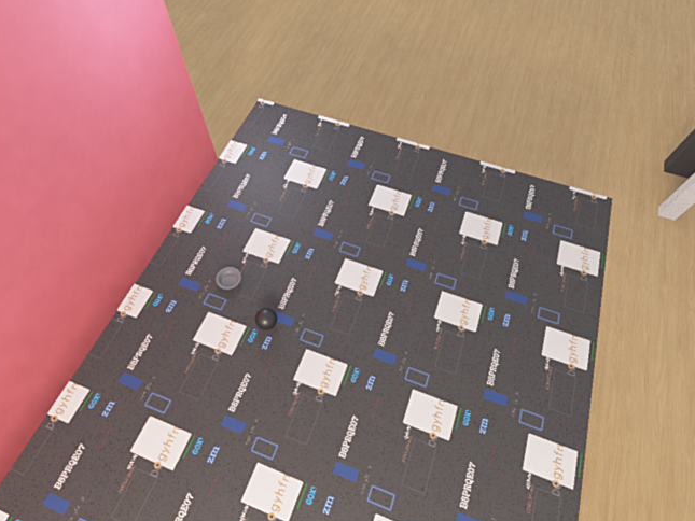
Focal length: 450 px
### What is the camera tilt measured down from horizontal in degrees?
62

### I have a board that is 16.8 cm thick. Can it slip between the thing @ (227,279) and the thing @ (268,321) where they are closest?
no

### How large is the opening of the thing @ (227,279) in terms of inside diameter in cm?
4.2

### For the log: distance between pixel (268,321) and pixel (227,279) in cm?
14.7

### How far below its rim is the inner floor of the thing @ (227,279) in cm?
0.9

